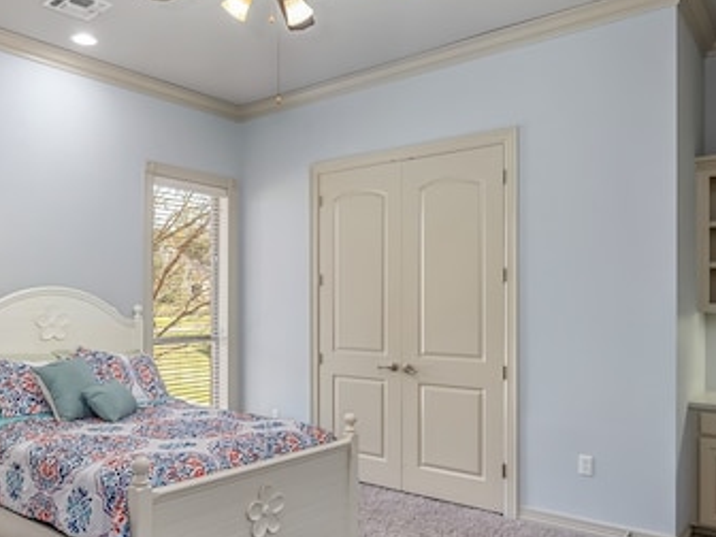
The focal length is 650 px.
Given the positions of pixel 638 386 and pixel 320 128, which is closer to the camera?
pixel 638 386

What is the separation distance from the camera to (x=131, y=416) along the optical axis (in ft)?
11.4

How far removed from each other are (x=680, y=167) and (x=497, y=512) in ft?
7.27

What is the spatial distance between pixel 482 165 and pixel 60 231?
108 inches

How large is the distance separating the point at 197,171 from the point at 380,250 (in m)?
1.62

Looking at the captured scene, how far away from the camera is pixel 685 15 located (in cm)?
382

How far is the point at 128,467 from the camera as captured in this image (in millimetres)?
2398

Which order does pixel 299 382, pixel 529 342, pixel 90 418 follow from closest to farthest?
pixel 90 418 → pixel 529 342 → pixel 299 382

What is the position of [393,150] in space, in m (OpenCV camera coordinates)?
(0.22, -0.80, 4.63)

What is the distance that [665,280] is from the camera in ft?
11.9

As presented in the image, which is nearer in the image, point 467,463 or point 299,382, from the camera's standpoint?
point 467,463

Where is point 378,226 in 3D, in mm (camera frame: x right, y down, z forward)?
(122, -280, 4668)

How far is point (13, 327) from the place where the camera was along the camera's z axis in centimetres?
375

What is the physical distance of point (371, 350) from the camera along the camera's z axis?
464cm

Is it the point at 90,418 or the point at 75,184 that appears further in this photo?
the point at 75,184

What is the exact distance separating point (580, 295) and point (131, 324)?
292 centimetres

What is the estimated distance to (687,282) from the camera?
381cm

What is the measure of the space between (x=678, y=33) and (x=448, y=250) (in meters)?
1.66

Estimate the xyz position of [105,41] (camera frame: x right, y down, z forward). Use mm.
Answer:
(-1591, -1412, 4061)

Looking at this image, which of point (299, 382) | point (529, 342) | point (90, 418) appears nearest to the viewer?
point (90, 418)

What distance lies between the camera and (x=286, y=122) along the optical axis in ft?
17.3

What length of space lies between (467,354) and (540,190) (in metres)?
1.09

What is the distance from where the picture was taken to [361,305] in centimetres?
471
